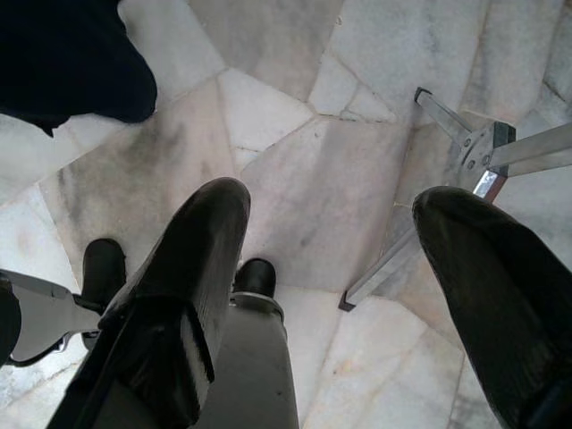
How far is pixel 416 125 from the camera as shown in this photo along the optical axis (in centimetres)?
64.7

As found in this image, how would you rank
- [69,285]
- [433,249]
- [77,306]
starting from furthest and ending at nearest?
[69,285]
[77,306]
[433,249]

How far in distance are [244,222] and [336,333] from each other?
0.581 meters

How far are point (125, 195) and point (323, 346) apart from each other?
1.417ft

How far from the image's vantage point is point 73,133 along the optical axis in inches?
24.27

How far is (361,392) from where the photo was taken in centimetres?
63.3

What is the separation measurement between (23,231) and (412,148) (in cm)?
69.5

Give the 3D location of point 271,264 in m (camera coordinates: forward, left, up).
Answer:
(0.632, 0.031, -0.097)

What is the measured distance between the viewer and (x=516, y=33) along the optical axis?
66.3 centimetres

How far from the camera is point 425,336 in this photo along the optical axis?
63.6cm

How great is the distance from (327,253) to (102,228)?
0.391m

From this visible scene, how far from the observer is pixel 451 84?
652mm

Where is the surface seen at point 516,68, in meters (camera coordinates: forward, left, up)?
(0.660, -0.418, 0.258)

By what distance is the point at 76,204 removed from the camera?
0.613 metres

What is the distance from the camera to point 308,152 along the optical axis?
2.089 feet

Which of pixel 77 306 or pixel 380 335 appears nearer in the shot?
pixel 77 306

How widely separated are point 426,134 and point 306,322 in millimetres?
398

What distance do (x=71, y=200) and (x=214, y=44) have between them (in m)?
0.370

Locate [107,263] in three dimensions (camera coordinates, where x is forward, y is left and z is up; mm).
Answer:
(589, 299, -90)

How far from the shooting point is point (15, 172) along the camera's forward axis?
24.17 inches

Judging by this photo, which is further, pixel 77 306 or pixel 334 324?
pixel 334 324

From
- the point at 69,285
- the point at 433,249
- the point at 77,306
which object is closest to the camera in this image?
the point at 433,249

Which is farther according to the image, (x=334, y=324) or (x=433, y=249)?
(x=334, y=324)
